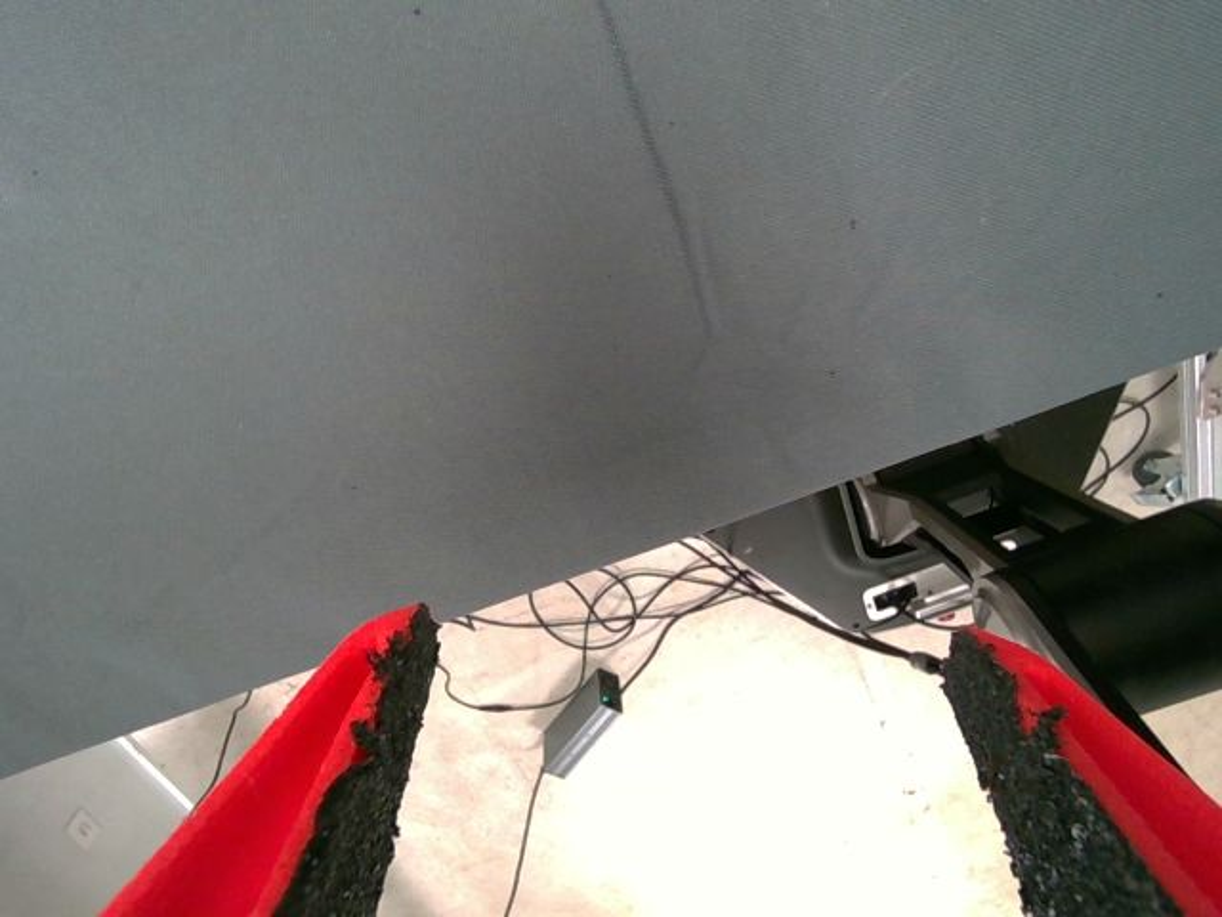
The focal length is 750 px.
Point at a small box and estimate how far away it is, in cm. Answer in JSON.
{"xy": [581, 717], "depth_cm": 125.8}
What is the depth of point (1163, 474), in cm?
112.1
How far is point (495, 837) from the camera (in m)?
1.422
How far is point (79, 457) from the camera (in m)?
0.220
